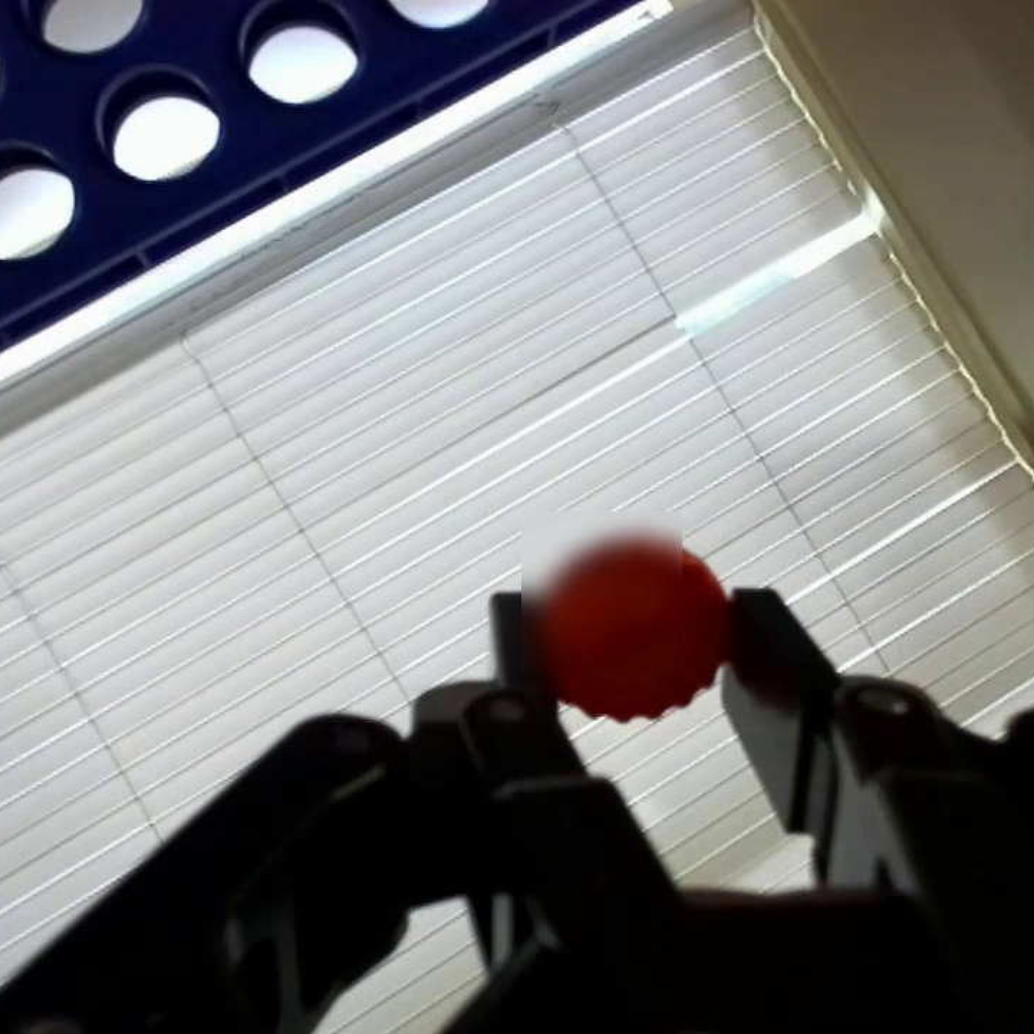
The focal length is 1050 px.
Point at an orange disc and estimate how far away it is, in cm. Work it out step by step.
Position in the image: (629, 629)
Edges: (539, 629), (727, 629)
Span in pixels = 727 - 539 = 188 px
Physical span ~ 2.8 cm
Depth = focal length * physical span / span in pixels = 1050 * 2.8 / 188 = 15.6 cm
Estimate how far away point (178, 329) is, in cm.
76.3
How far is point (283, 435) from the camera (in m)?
0.764
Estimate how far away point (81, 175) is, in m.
0.223
